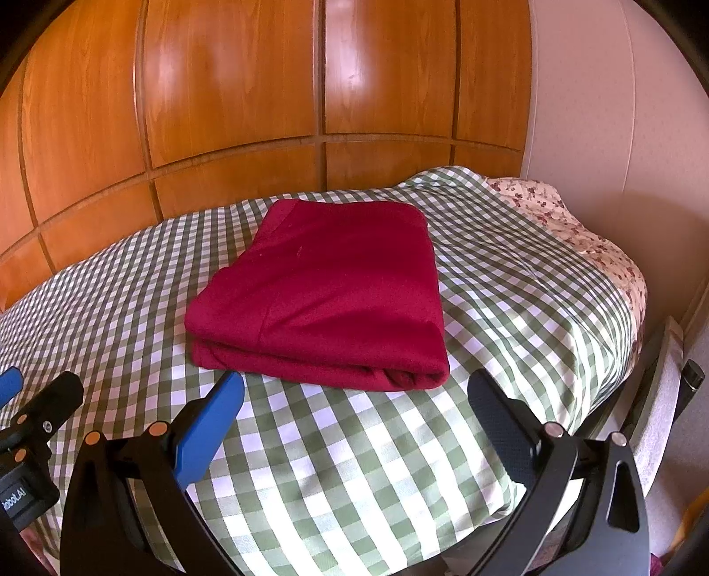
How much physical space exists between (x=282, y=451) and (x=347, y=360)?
7.9 cm

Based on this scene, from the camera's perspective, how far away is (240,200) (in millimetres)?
541

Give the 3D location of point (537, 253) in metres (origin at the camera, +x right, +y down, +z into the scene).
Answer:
(0.310, -0.075, 0.392)

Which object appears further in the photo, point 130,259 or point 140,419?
point 130,259

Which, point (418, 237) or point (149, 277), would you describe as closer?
point (418, 237)

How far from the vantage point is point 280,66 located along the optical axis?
39.5 cm

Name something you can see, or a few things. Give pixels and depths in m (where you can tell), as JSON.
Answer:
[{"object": "floral sheet", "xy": [576, 231], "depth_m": 0.510}, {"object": "green-and-white checked bed cover", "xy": [510, 284], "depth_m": 0.308}, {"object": "pale wall", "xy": [621, 111]}, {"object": "dark red garment", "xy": [328, 293], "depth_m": 0.196}]

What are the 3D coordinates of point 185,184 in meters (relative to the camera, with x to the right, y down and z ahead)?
(-0.359, -0.237, 0.461)

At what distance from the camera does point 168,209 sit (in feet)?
1.55

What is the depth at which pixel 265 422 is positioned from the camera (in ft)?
0.58

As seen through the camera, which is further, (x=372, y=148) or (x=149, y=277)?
(x=372, y=148)

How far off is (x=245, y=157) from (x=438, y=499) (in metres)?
0.62

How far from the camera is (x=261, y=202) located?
0.49 metres

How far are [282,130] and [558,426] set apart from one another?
61.7 centimetres

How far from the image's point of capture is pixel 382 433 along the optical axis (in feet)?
0.56

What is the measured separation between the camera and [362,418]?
179mm

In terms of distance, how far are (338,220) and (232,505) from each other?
0.28 m

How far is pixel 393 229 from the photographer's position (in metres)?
0.28
